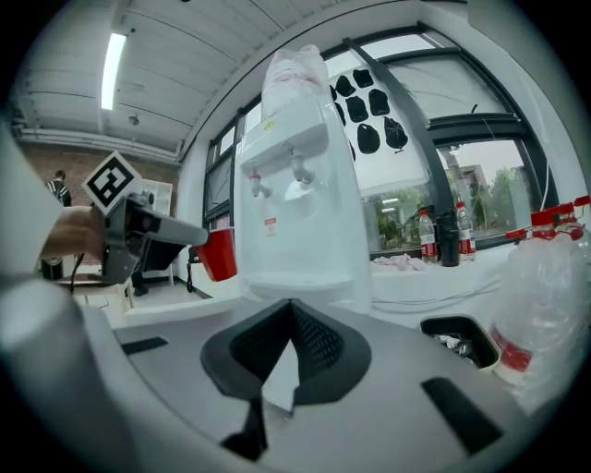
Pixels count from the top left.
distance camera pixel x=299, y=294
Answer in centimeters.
21.2cm
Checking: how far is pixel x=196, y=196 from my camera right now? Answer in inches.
75.3in
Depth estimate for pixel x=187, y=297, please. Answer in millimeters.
1318mm
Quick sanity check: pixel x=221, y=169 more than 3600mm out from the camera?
no
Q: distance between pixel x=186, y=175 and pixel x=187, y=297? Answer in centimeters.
205.1cm
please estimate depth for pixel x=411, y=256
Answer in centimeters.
57.7cm
